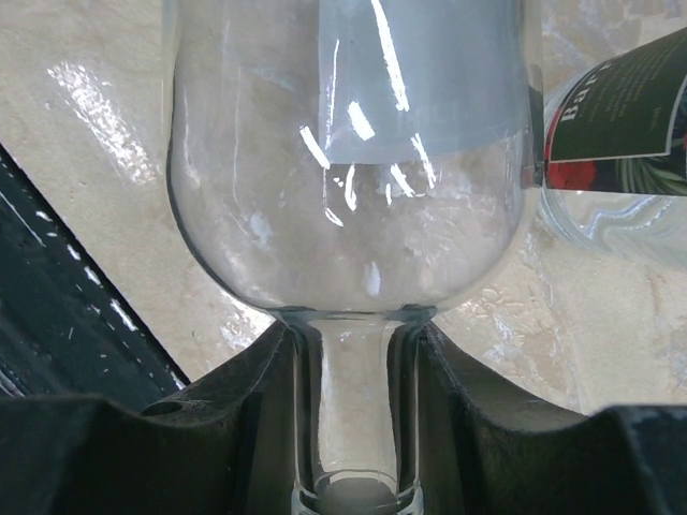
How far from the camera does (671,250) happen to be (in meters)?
0.149

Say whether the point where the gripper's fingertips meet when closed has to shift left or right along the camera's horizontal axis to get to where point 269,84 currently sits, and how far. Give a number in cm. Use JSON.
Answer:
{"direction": "left", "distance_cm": 2.5}

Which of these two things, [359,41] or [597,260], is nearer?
[359,41]

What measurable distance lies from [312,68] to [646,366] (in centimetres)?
25.0

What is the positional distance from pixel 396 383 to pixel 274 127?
0.269 ft

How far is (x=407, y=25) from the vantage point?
0.439 feet

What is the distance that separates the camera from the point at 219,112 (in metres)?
0.142

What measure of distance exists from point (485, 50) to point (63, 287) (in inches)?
8.24

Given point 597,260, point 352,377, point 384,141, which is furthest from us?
point 597,260

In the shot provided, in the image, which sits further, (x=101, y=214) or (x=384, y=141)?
(x=101, y=214)

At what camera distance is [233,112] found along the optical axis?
0.464ft

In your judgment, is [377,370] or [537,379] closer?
[377,370]

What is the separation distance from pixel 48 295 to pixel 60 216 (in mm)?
38

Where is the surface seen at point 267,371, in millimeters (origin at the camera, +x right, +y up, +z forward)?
(-16, -24, 100)

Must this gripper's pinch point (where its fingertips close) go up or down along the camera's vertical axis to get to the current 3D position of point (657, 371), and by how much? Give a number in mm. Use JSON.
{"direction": "down", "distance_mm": 38}

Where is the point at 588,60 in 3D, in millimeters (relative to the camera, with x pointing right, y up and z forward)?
(124, 100, 231)

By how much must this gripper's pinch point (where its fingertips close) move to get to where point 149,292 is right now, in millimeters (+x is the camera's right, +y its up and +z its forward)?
(-98, 11, 83)

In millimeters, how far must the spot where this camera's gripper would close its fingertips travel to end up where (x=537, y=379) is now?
155

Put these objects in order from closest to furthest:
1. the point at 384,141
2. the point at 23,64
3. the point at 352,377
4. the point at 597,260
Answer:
the point at 352,377, the point at 384,141, the point at 23,64, the point at 597,260

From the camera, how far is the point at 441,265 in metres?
0.145

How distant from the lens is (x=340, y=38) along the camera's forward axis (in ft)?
0.441

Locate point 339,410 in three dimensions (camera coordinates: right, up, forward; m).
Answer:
(-0.001, -0.038, 0.115)

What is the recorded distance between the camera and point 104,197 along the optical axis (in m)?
0.223

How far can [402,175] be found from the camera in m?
0.140

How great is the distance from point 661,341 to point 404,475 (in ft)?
0.726

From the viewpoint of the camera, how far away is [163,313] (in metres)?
0.233
